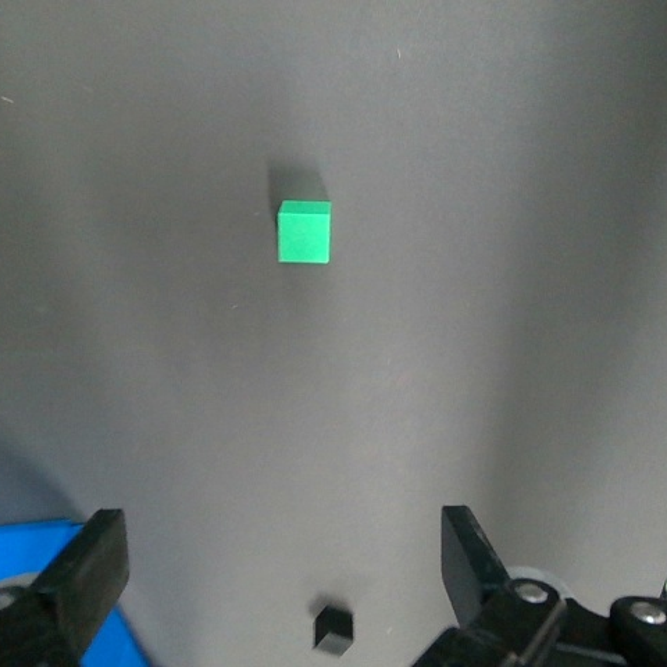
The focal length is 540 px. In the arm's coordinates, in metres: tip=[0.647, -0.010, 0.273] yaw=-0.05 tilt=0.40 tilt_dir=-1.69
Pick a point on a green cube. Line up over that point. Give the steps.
Green cube: at (303, 231)
Where the gripper would land: (314, 251)
Gap right in the image ≈ -0.006 m
Gap up in the image ≈ 0.025 m
Image right, in the arm's axes = (cos(yaw), sin(yaw)) = (cos(-0.05), sin(-0.05)) = (0.999, -0.050)
Image up, in the arm's axes = (-sin(yaw), cos(yaw)) = (0.050, 0.999)
Move = gap right * image right + gap up * image up = -0.006 * (0.999, -0.050) + 0.025 * (0.050, 0.999) = (-0.005, 0.025) m
Target = tip + move = (0.647, -0.010) + (-0.005, 0.025) = (0.642, 0.015) m
Length of the move = sqrt((-0.005)^2 + 0.025^2) = 0.025 m
Lined up before the move (within 0.02 m)? 0.025 >= 0.02, so no
